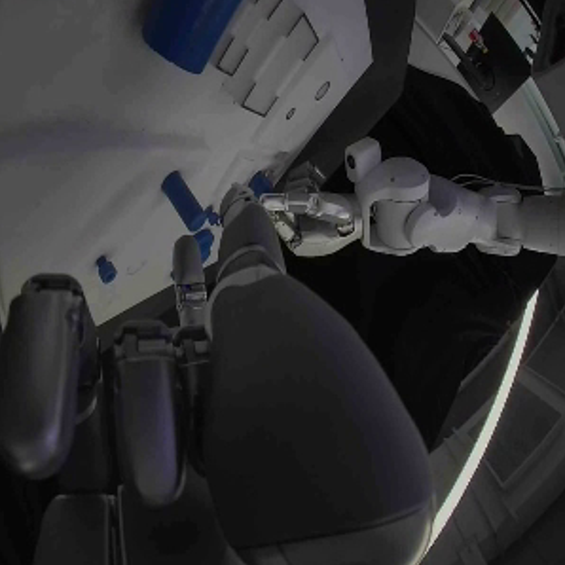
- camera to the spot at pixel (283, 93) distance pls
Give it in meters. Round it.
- roughly 0.23 meters
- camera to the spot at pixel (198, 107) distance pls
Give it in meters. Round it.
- roughly 0.17 meters
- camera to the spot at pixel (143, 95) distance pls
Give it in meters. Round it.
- roughly 0.12 meters
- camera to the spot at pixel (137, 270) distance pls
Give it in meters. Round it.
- roughly 0.27 meters
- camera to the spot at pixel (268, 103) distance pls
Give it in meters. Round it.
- roughly 0.20 meters
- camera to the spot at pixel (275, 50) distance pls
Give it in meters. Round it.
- roughly 0.16 meters
